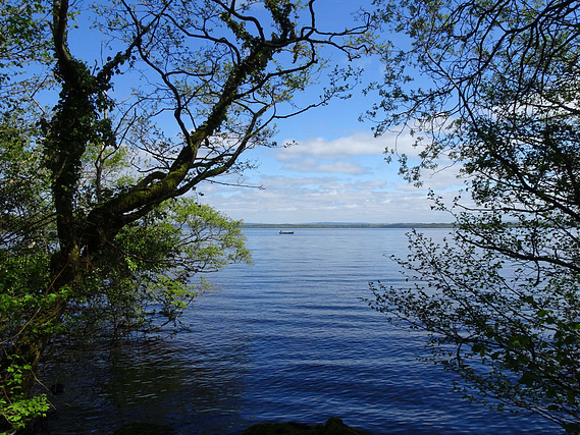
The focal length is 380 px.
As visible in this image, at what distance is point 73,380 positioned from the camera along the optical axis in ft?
52.6

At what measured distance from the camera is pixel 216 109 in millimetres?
11846

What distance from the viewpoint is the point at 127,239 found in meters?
13.9

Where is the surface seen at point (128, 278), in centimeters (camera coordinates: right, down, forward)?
(-596, 227, 1436)

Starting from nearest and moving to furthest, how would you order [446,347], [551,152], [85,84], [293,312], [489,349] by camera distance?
[489,349] → [551,152] → [85,84] → [446,347] → [293,312]

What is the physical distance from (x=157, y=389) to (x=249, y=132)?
10483 millimetres

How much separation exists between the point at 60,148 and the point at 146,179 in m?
2.54

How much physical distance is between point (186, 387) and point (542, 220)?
44.6ft

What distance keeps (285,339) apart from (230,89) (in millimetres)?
14591

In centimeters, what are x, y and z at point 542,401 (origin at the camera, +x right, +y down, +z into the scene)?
(841, 613, 1264)

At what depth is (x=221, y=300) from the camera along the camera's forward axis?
33.6 m

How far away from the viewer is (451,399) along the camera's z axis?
1358cm

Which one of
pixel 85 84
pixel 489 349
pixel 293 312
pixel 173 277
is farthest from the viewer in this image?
pixel 293 312

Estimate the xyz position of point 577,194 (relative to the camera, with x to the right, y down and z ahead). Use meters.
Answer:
(5.37, -0.44, 7.09)

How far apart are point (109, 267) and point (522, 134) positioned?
11387 mm

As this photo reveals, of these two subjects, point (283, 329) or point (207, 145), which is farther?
point (283, 329)

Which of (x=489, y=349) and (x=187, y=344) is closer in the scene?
(x=489, y=349)

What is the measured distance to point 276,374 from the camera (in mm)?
16496

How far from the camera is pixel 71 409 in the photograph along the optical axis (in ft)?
43.8

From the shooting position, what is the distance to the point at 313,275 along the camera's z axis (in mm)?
48111

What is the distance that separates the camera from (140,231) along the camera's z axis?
47.2ft

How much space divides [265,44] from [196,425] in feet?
38.9

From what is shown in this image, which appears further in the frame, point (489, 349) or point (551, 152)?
point (551, 152)
